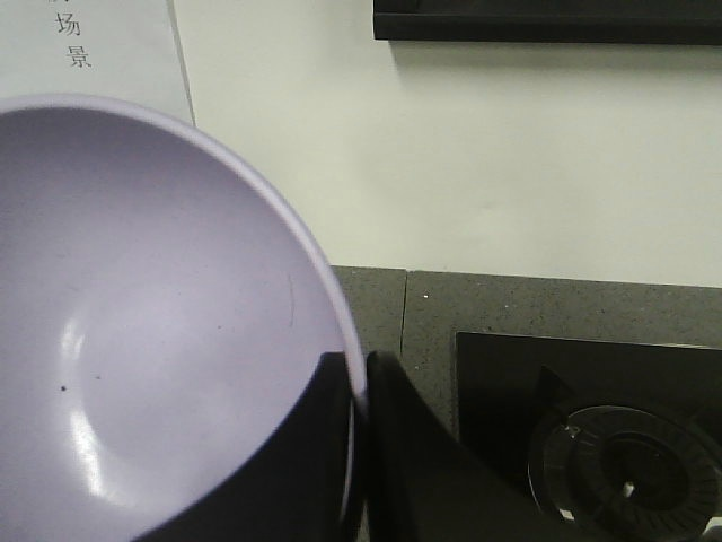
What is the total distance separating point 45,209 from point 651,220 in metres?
0.624

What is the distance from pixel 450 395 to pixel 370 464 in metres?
0.483

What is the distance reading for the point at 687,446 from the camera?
0.479m

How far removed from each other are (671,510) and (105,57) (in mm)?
648

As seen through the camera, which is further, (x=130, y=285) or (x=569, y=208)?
(x=569, y=208)

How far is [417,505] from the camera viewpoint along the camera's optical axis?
0.065 meters

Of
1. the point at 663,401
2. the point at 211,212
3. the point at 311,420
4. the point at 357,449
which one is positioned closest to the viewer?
the point at 311,420

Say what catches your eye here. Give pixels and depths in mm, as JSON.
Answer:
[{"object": "bowl", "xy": [148, 328], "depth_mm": 165}]

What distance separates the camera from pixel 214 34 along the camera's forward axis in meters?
0.549

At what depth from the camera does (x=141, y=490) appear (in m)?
0.160

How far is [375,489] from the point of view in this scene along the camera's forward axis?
0.093 meters

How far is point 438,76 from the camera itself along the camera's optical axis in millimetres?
552

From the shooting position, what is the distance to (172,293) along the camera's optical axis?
0.162 metres

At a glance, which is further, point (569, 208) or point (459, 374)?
point (569, 208)

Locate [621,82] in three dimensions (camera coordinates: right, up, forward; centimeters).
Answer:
(24.4, 16.1, 54.1)

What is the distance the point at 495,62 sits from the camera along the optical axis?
1.770 ft

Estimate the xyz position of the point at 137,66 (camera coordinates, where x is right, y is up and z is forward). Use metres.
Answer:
(-0.231, 0.188, 0.571)

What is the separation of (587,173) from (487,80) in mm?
152
